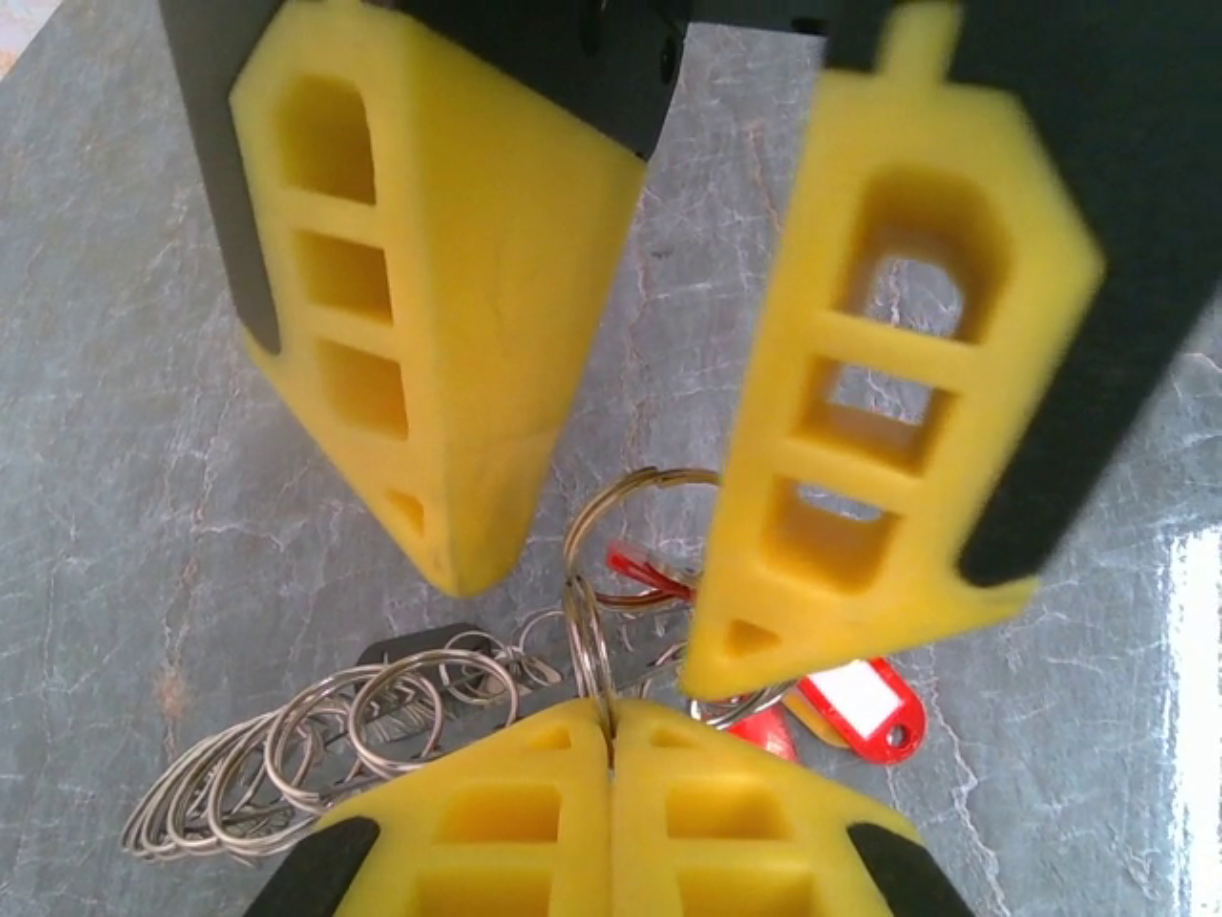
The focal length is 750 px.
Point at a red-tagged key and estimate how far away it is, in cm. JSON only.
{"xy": [863, 698], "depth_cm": 19.5}
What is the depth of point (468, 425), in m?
0.079
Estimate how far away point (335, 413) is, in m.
0.080
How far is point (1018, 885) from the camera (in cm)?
18.1
